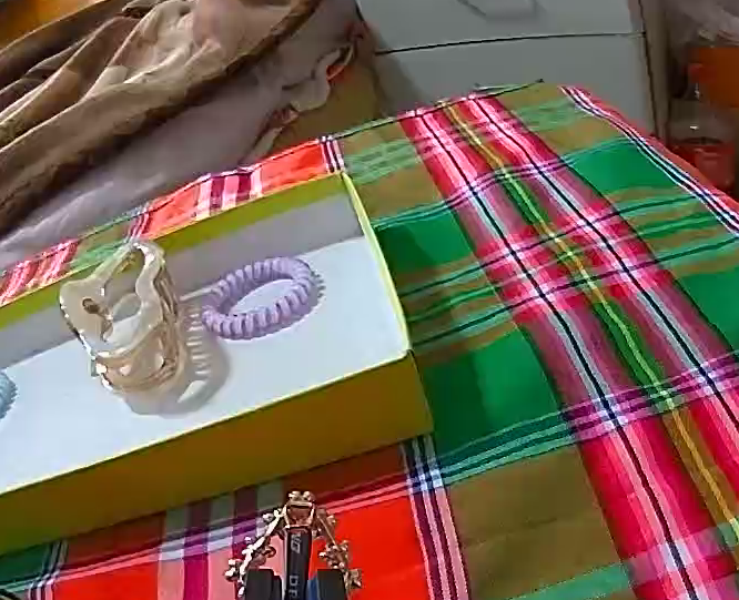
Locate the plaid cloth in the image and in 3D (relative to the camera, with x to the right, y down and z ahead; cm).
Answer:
[680, 453], at (9.5, 4.2, 18.8)

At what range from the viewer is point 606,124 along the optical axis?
1.206ft

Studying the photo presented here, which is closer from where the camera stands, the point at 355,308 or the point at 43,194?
the point at 355,308

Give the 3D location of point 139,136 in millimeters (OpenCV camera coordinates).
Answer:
(-241, -182, 695)

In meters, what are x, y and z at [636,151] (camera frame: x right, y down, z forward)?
(0.140, -0.081, 0.334)

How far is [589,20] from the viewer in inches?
31.35

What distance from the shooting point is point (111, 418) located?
0.272m

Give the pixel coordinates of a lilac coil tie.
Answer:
(264,297)

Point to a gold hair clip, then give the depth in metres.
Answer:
(292, 536), 0.131 metres

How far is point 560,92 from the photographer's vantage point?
42.7cm

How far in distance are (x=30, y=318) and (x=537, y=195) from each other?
269 millimetres

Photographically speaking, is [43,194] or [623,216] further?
[43,194]

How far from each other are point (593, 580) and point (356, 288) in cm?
16.9

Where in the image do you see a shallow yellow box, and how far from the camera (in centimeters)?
(114, 502), 21.5 centimeters

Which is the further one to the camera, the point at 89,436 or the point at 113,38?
the point at 113,38

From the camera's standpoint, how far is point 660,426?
7.76 inches

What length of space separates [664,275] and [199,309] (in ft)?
0.693

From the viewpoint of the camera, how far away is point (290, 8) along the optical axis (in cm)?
88.6

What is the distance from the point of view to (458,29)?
0.882m

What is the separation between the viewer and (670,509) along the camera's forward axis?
17.3 centimetres

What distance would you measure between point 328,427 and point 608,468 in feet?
0.287
